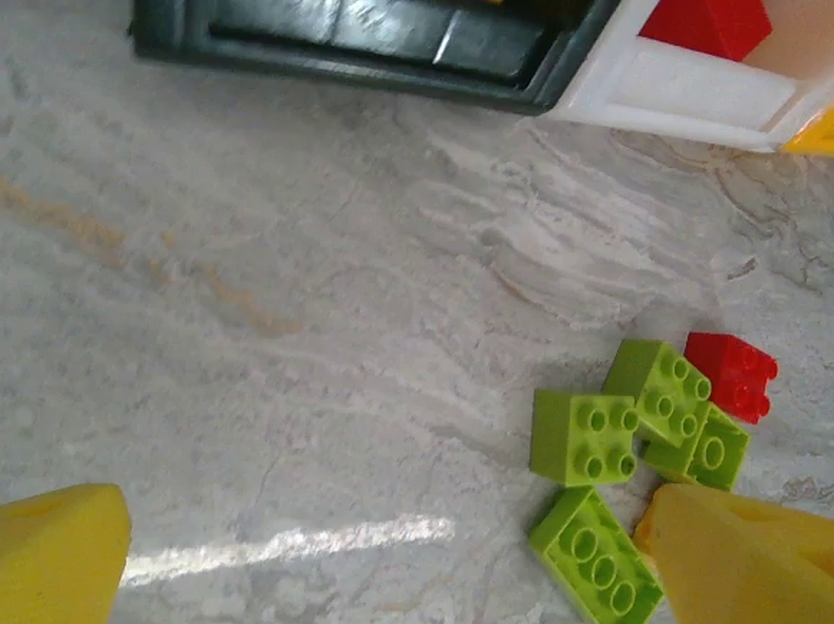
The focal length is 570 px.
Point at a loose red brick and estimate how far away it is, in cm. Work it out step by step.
Location: (731, 373)
Endpoints: (714, 401), (744, 341)
Size in pixels = √((744 - 714)² + (401 - 341)²) = 67 px
Physical size ≈ 2.8 cm
Depth = focal length × physical size / size in pixels = 570 × 2.8 / 67 = 23.8 cm
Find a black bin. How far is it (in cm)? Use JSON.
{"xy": [345, 23], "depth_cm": 13.6}
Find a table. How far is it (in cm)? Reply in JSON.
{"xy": [203, 319], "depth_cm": 15.8}
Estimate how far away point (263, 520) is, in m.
0.17
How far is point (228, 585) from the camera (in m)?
0.16
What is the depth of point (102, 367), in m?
0.15
